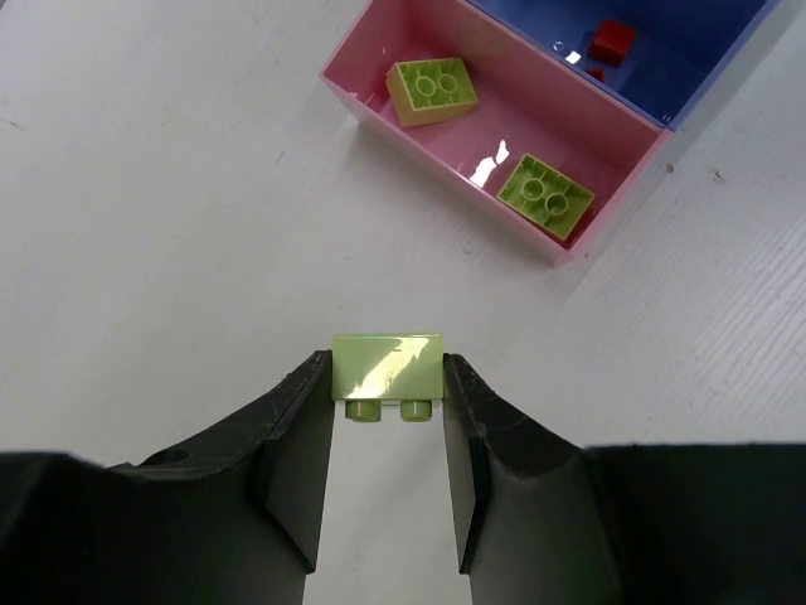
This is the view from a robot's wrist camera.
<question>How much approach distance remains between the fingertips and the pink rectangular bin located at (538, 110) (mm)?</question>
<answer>201 millimetres forward.</answer>
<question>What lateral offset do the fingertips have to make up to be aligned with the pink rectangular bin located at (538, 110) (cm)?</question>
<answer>I'd say 8.7 centimetres right.</answer>
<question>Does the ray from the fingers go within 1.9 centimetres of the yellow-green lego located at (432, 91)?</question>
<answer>no</answer>
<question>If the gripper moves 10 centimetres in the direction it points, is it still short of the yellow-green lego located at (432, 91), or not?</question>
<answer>yes</answer>
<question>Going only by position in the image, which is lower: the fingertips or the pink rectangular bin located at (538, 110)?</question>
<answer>The fingertips are lower in the image.</answer>
